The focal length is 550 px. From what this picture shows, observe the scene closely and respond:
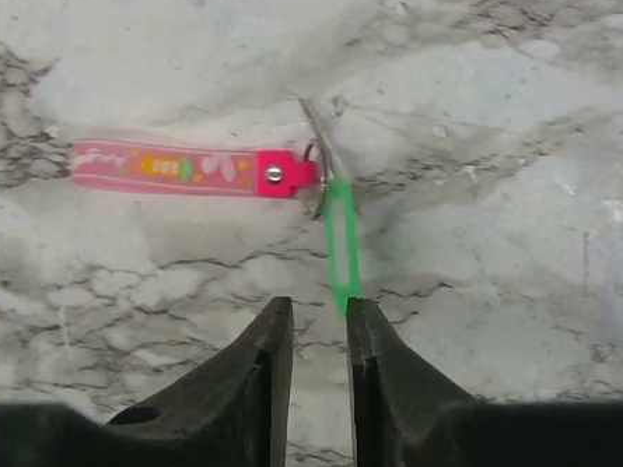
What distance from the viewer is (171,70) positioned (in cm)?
23.8

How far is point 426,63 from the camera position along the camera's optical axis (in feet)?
0.688

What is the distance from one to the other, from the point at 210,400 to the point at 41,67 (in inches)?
8.87

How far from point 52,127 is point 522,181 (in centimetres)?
20.4

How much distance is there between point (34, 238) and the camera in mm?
259

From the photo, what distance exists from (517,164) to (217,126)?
0.399ft

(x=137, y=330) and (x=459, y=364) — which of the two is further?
(x=137, y=330)

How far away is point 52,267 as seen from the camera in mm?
257

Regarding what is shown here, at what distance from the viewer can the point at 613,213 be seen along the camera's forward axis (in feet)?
0.637

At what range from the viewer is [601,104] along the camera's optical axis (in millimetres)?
194

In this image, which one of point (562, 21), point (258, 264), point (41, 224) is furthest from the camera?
point (41, 224)

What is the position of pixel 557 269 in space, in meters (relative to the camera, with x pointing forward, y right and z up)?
(0.200, 0.092, -0.013)

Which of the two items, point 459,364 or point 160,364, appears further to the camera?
point 160,364

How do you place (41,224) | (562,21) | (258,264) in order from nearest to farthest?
(562,21)
(258,264)
(41,224)

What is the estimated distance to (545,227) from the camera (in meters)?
0.201

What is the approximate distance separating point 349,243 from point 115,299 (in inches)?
4.30

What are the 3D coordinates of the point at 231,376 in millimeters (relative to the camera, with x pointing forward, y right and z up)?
(93, -13, -24)

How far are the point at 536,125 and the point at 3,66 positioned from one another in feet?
0.771

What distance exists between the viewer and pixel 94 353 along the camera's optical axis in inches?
9.98

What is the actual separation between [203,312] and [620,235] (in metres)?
0.168

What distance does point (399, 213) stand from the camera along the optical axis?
215 mm

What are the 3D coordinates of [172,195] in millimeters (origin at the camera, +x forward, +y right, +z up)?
(240, -59, 16)

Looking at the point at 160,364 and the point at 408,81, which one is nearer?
the point at 408,81
